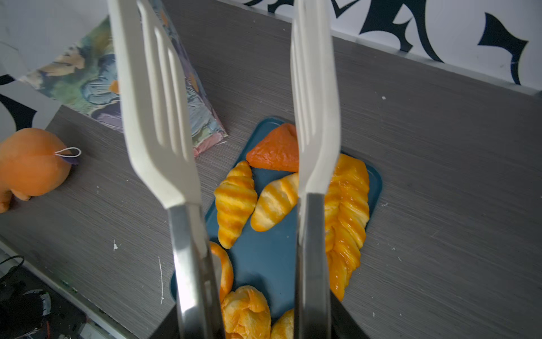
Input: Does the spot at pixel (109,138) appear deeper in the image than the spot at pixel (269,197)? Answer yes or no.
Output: Yes.
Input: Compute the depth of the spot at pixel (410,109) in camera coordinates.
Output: 39.0 cm.
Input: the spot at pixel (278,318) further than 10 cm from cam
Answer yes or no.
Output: Yes.
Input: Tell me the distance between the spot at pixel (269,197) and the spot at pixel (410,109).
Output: 34.1 cm.
